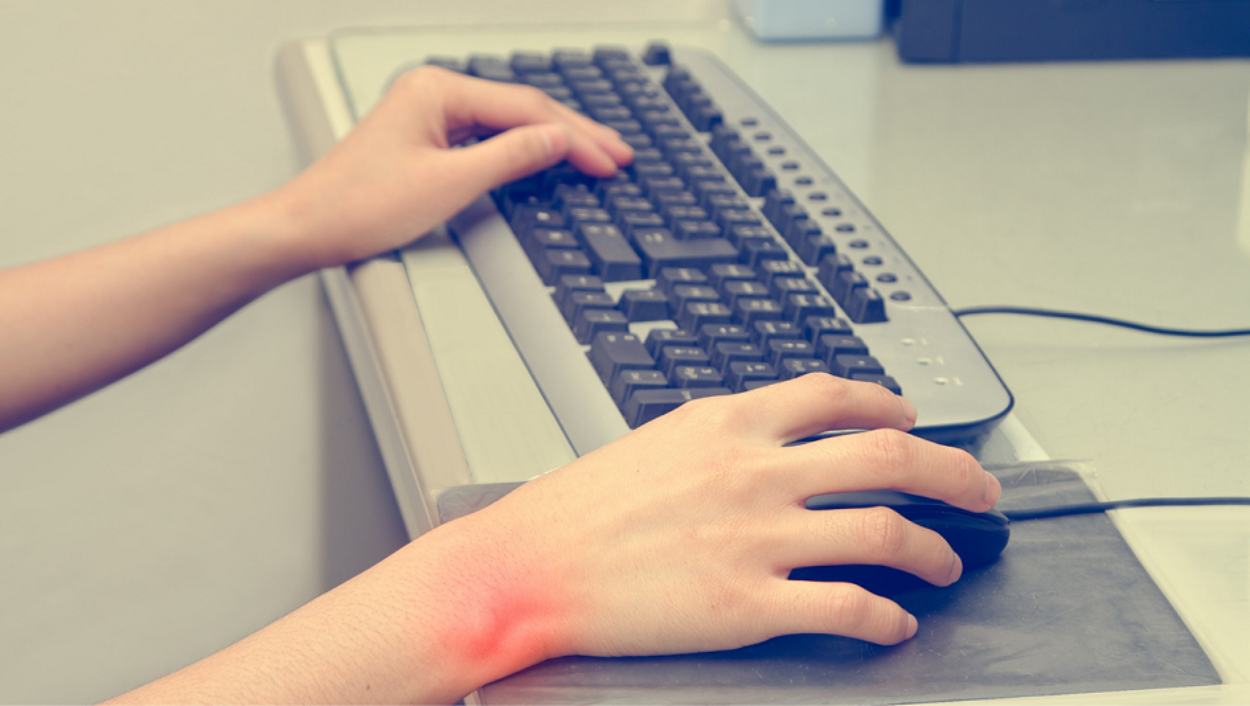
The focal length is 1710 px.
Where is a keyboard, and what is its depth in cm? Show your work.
Pixel: (704, 261)
Edge pixels: (430, 62), (1009, 395)
Size in the image = √((1009 - 430)² + (395 - 62)²) = 668 px
True size ≈ 31.9 cm
Distance = focal length × true size / size in the image = 1710 × 31.9 / 668 = 81.7 cm
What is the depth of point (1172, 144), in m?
1.027
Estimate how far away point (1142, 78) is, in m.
1.130
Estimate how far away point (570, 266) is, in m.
0.814
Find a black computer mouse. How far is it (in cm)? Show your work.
Pixel: (925, 514)
Edge pixels: (790, 573), (1009, 528)
Size in the image = √((1009 - 790)² + (573 - 528)²) = 224 px
True size ≈ 8.5 cm
Distance = focal length × true size / size in the image = 1710 × 8.5 / 224 = 64.9 cm
